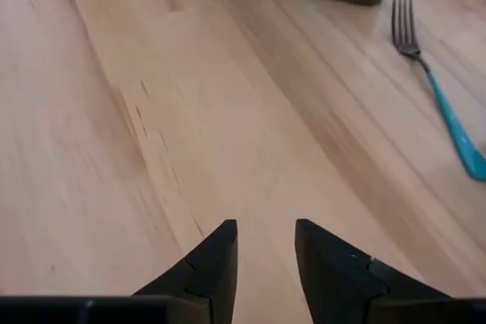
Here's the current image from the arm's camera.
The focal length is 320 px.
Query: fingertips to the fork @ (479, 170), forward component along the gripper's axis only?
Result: Close to 4.1 in.
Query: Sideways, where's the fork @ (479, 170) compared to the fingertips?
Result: Roughly 6.0 in to the right for the fork @ (479, 170).
